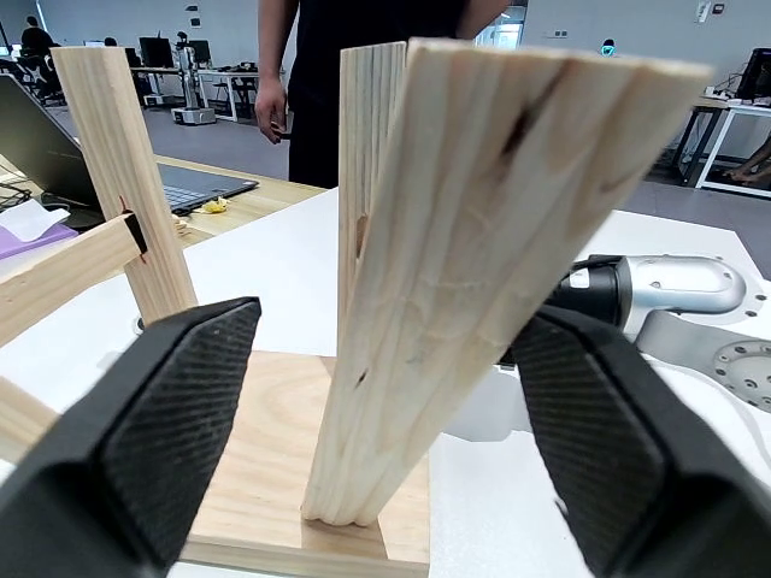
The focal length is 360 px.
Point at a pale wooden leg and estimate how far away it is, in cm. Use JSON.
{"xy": [94, 75], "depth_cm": 15.3}
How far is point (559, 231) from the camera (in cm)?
6.3
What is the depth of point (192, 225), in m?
0.604
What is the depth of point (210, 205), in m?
0.668
